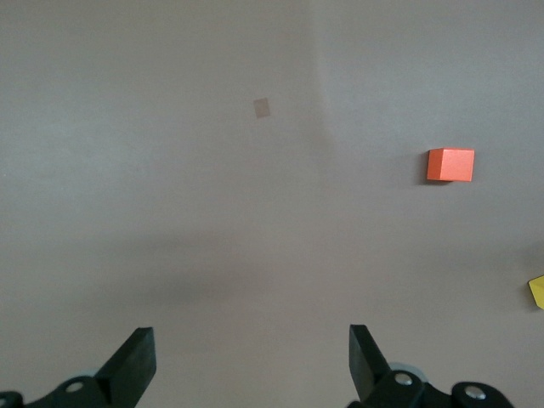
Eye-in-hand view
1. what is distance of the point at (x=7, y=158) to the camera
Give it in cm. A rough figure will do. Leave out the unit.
56
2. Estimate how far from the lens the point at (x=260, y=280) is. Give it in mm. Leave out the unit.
578
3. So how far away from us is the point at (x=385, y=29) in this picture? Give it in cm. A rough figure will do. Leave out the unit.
52
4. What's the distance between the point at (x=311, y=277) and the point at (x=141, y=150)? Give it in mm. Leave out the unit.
363
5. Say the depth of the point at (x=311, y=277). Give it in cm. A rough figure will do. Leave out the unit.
57
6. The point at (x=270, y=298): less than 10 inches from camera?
no
